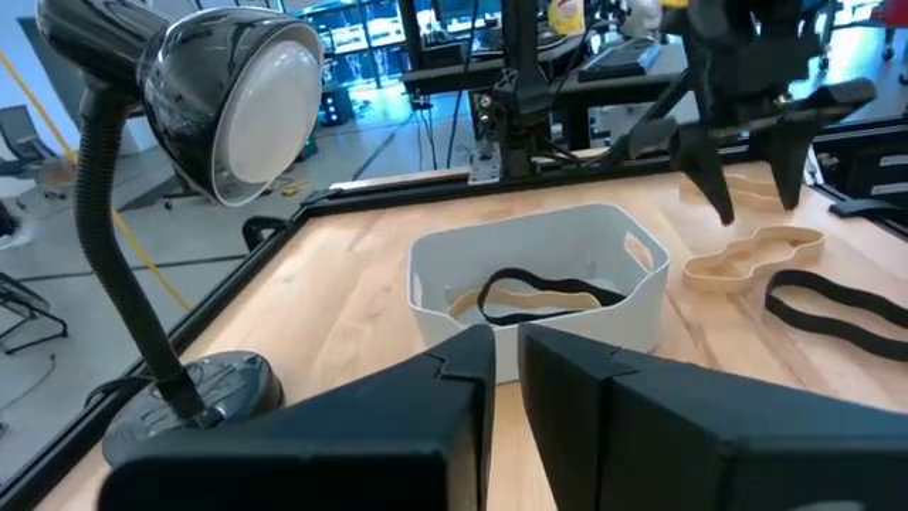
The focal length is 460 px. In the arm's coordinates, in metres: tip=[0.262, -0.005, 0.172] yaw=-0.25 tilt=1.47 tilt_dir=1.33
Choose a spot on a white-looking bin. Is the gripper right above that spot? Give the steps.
White-looking bin: at (562, 243)
Spot straight below the gripper: below the image
Gap right in the image ≈ 0.074 m
Gap up in the image ≈ 0.318 m
Image right, in the arm's axes = (cos(yaw), sin(yaw)) = (cos(-0.25), sin(-0.25)) = (0.969, -0.247)
Image up, in the arm's axes = (-sin(yaw), cos(yaw)) = (0.247, 0.969)
Move = gap right × image right + gap up × image up = 0.074 × (0.969, -0.247) + 0.318 × (0.247, 0.969) = (0.150, 0.290) m
New position = tip + move = (0.262, -0.005) + (0.150, 0.290) = (0.412, 0.285) m
Length of the move = √(0.150² + 0.290²) = 0.326 m
Lined up (within 0.02 m)? 0.326 ≥ 0.02, so no
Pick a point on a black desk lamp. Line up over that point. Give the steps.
Black desk lamp: at (219, 70)
Spot straight below the gripper: below the image
Gap right in the image ≈ -0.134 m
Gap up in the image ≈ 0.186 m
Image right, in the arm's axes = (cos(yaw), sin(yaw)) = (cos(-0.25), sin(-0.25)) = (0.969, -0.247)
Image up, in the arm's axes = (-sin(yaw), cos(yaw)) = (0.247, 0.969)
Move = gap right × image right + gap up × image up = -0.134 × (0.969, -0.247) + 0.186 × (0.247, 0.969) = (-0.084, 0.213) m
New position = tip + move = (0.262, -0.005) + (-0.084, 0.213) = (0.178, 0.208) m
Length of the move = √((-0.084)² + 0.213²) = 0.229 m
Lined up already (within 0.02 m)? 0.229 ≥ 0.02, so no
